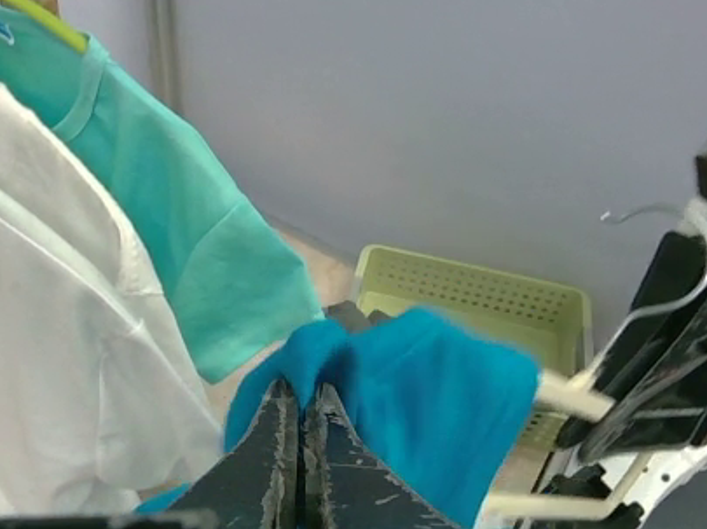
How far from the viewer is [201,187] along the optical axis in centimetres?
45.9

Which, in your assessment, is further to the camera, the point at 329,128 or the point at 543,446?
the point at 329,128

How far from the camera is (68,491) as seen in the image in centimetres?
45.7

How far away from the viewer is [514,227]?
88.4 cm

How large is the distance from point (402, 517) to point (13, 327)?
1.233 feet

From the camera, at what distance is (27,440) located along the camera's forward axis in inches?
16.88

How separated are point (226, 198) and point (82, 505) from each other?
253 millimetres

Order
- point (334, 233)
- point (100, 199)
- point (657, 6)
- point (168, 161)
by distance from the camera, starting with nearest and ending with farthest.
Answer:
point (100, 199) → point (168, 161) → point (657, 6) → point (334, 233)

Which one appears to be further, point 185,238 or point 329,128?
point 329,128

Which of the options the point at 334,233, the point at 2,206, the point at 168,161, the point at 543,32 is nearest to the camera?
the point at 2,206

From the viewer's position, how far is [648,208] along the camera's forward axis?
78.4 centimetres

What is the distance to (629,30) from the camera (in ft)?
2.292

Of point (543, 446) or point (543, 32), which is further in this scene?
point (543, 446)

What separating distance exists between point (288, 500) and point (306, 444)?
0.024 metres

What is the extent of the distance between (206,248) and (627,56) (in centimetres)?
48.0

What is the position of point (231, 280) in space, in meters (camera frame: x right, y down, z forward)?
(-0.092, 0.012, 0.509)

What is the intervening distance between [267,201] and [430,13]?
16.07 inches

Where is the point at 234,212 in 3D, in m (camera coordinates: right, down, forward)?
(-0.082, -0.036, 0.468)

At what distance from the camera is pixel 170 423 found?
43.3 cm

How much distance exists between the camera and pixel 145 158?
463 mm

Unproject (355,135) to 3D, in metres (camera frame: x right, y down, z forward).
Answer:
(0.001, -0.172, 0.931)

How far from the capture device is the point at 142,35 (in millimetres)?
985

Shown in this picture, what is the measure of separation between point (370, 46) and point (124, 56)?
0.372m
